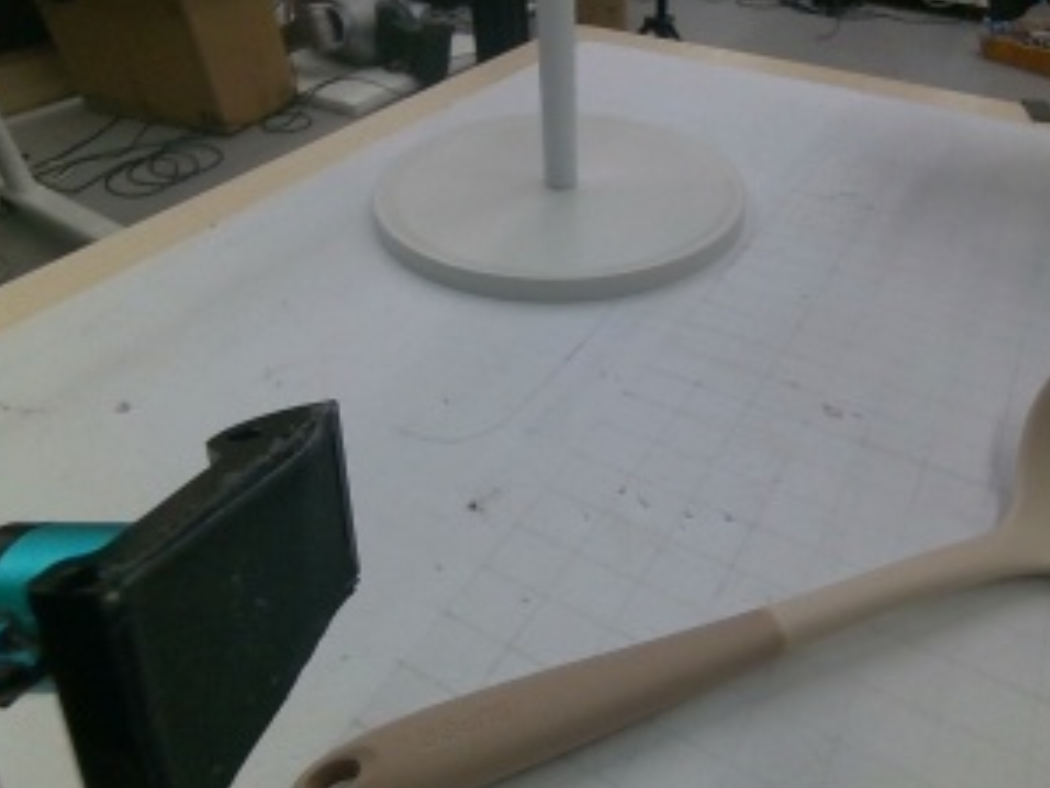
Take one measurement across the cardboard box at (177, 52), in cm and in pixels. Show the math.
Physical size ≈ 61.3 cm
Edge pixels: (61, 52), (285, 52)
Apparent size = 285 - 61 = 224 px
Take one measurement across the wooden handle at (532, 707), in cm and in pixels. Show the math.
Physical size ≈ 2.1 cm
Edge pixels: (522, 680), (551, 759)
Apparent size = √((551 - 522)² + (759 - 680)²) = 84 px
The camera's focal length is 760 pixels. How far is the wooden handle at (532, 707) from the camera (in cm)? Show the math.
Depth = focal length × physical size / apparent size = 760 × 2.1 / 84 = 19.0 cm
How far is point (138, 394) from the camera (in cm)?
30.6
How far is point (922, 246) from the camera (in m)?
0.420
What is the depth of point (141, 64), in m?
1.960
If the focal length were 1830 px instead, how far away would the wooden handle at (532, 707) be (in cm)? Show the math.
Depth = focal length × physical size / apparent size = 1830 × 2.1 / 84 = 45.8 cm
